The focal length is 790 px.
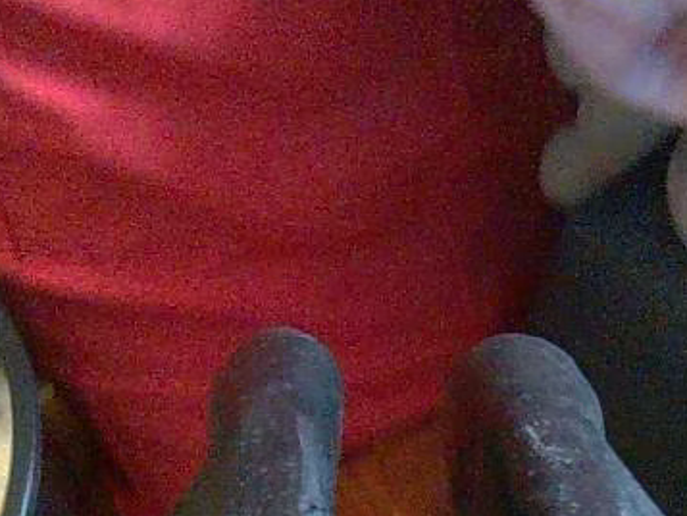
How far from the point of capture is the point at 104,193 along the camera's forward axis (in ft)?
1.150

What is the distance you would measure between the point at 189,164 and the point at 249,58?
0.055m

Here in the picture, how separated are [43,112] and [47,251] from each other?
0.255 feet

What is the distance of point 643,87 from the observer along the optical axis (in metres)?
0.365

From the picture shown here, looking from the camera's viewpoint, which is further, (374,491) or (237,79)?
(374,491)

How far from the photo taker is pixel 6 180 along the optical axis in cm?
33.4

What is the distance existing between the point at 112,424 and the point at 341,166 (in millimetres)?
216

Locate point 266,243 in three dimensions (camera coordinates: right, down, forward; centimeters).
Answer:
(-4.1, -0.7, 41.3)

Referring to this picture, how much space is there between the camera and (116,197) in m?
0.354

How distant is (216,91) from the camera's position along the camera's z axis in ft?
1.120

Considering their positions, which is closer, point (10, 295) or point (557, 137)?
point (10, 295)

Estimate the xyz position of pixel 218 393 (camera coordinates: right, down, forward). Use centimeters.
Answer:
(-1.5, 1.6, 9.0)

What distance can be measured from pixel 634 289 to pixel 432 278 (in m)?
0.129

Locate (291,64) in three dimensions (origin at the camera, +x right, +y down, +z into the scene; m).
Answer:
(-0.023, -0.084, 0.352)

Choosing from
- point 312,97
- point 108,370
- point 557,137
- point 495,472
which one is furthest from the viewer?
point 557,137

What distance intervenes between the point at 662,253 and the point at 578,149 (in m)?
0.096

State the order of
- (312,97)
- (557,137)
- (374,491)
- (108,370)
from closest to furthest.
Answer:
(312,97), (108,370), (557,137), (374,491)

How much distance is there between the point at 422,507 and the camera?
586 mm

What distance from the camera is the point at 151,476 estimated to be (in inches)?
20.20

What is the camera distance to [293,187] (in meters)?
0.399

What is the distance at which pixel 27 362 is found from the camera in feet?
1.069

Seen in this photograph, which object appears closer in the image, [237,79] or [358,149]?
[237,79]

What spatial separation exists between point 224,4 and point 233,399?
0.262 m
